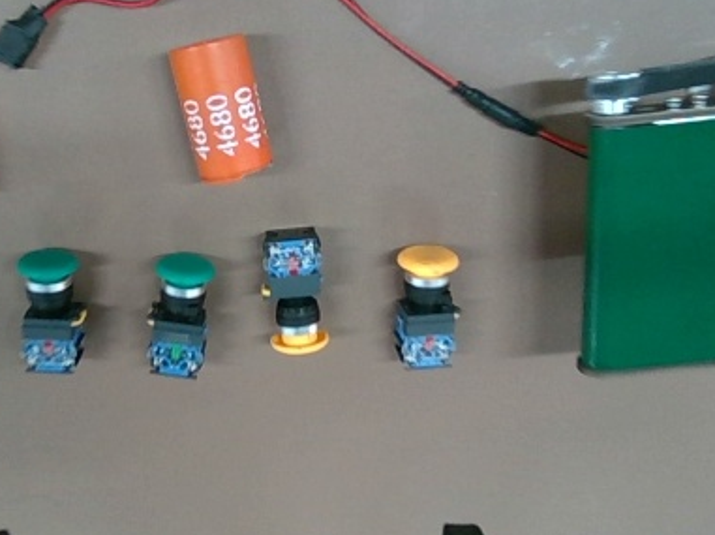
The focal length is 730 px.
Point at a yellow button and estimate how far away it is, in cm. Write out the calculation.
Pixel: (428, 261)
Opposite edges: (398, 261), (458, 261)
Size in the image = 458 - 398 = 60 px
Real size ≈ 3.8 cm
Depth = focal length × real size / size in the image = 730 × 3.8 / 60 = 46.2 cm
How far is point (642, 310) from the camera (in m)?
0.426
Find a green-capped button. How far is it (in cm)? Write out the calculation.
Pixel: (186, 271)
Opposite edges: (156, 270), (214, 270)
Size in the image = 214 - 156 = 58 px
Real size ≈ 3.7 cm
Depth = focal length × real size / size in the image = 730 × 3.7 / 58 = 46.6 cm
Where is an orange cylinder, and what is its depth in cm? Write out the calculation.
Pixel: (211, 72)
Opposite edges: (206, 43), (238, 178)
Size in the image = √((238 - 206)² + (178 - 43)²) = 139 px
Real size ≈ 7.7 cm
Depth = focal length × real size / size in the image = 730 × 7.7 / 139 = 40.4 cm
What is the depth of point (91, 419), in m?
0.530
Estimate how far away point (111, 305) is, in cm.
50.0
